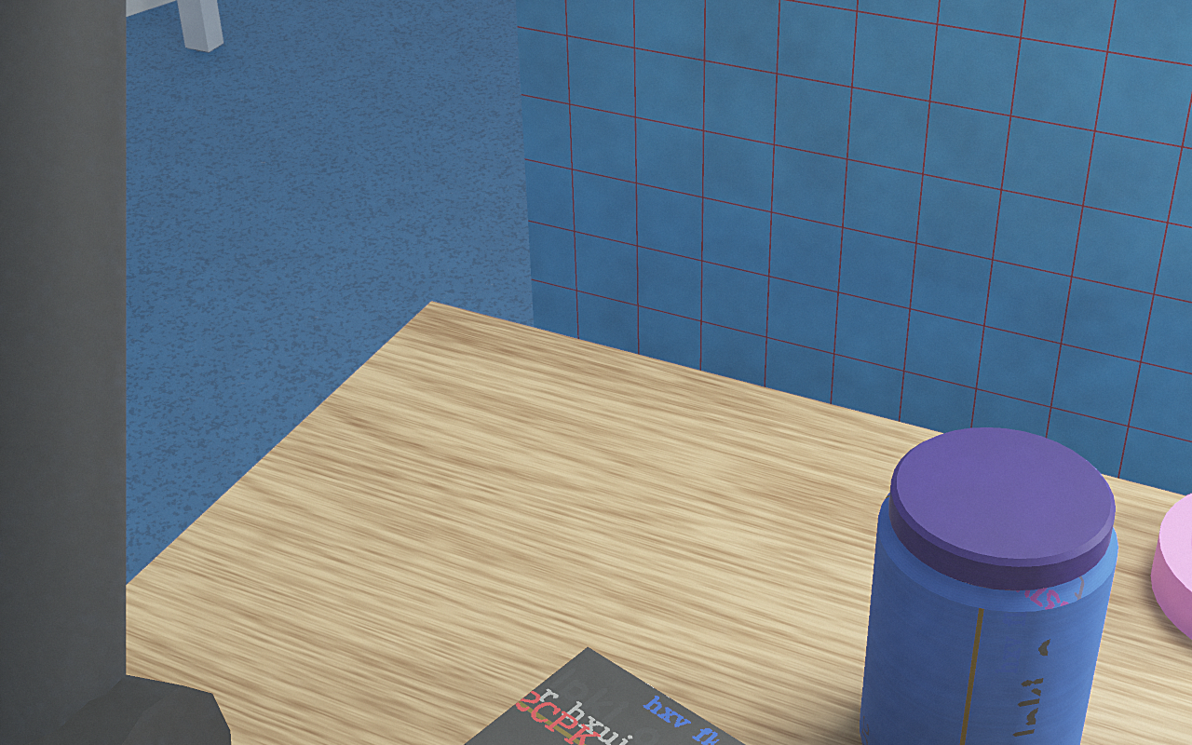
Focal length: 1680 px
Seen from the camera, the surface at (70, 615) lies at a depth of 44.0 centimeters.
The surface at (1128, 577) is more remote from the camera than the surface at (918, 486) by 15.5 centimeters.
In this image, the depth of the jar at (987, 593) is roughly 59.6 centimeters.
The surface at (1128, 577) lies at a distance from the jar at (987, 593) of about 21.0 centimeters.
